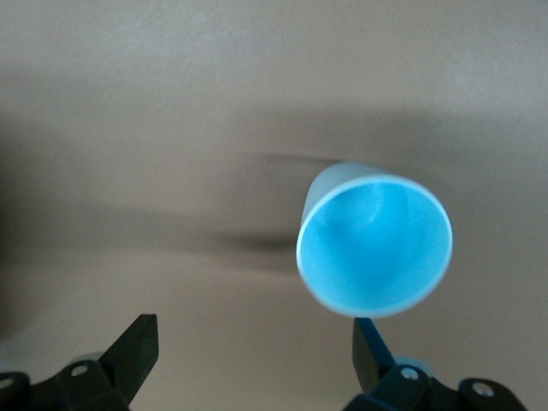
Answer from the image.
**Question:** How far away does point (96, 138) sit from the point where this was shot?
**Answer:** 229 mm.

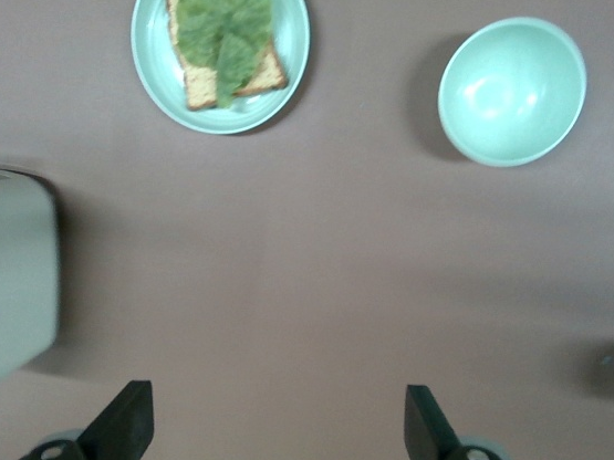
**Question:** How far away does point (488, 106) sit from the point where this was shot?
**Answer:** 463 mm.

